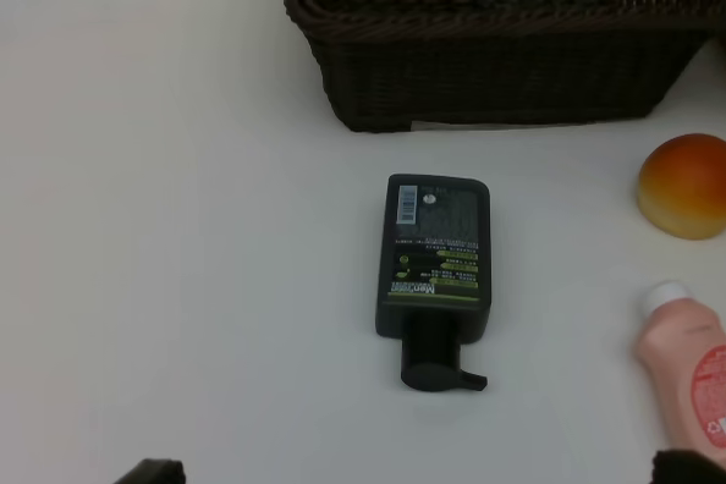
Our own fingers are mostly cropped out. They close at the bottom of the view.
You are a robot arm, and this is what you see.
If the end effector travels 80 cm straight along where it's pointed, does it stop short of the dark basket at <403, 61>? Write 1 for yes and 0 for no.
0
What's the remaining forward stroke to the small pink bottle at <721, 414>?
21.8 cm
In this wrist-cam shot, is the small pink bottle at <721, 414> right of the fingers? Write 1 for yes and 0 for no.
1
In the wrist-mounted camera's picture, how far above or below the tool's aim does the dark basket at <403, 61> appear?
Up 2.9 cm
